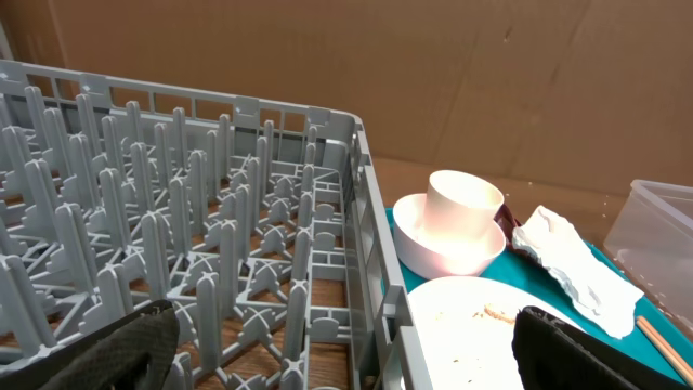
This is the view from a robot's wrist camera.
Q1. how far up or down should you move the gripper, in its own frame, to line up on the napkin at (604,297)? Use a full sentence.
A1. The up/down offset of the napkin at (604,297) from the tool axis, in gripper coordinates, is 17.5 centimetres down.

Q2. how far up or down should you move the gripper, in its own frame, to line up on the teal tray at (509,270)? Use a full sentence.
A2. For the arm to point straight at the teal tray at (509,270), its up/down shift in gripper coordinates is 17.8 centimetres down.

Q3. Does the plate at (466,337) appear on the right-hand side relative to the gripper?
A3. yes

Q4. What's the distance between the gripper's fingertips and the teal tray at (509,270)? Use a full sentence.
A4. The straight-line distance between the gripper tips and the teal tray at (509,270) is 35.7 centimetres.

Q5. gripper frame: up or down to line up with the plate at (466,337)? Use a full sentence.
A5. In the gripper frame, pointing straight at the plate at (466,337) requires the gripper to move down.

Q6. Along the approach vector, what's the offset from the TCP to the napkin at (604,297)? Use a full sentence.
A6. The forward offset of the napkin at (604,297) from the gripper's fingertips along the gripper's axis is 20.1 centimetres.

